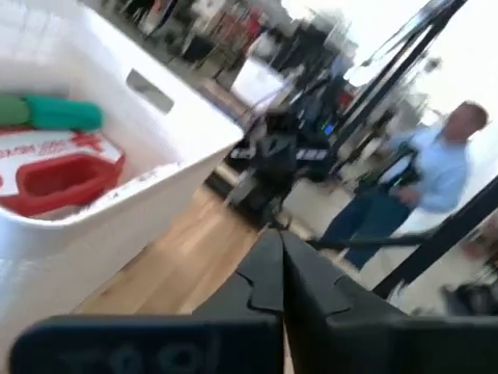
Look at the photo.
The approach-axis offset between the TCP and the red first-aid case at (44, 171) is 260 millimetres.
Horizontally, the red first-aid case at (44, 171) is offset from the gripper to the left.
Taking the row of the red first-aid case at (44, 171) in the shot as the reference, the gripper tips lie below it.
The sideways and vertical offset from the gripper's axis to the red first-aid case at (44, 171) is 244 millimetres left and 53 millimetres down.
